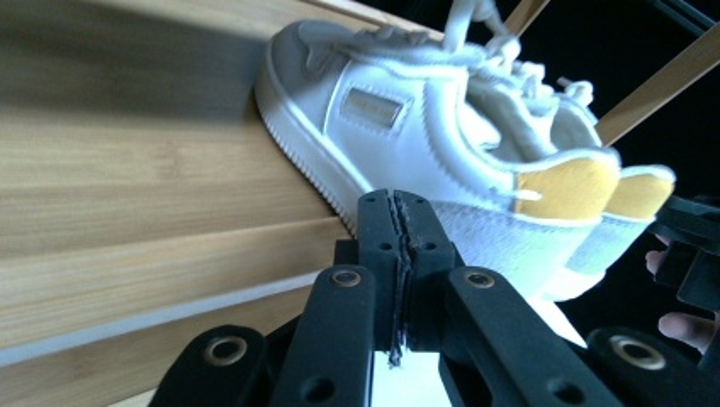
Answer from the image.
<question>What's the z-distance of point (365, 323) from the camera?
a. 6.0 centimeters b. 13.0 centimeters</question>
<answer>a.</answer>
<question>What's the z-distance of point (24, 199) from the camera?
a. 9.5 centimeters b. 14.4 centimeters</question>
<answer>a.</answer>
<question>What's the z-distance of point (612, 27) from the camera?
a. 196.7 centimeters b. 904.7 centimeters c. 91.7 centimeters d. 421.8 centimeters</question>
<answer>c.</answer>
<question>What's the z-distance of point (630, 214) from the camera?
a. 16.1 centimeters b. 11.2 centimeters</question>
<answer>a.</answer>
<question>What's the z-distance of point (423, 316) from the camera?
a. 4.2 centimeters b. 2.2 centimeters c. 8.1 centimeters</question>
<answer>c.</answer>
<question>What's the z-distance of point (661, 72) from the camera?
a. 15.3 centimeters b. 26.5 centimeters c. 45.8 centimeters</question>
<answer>b.</answer>
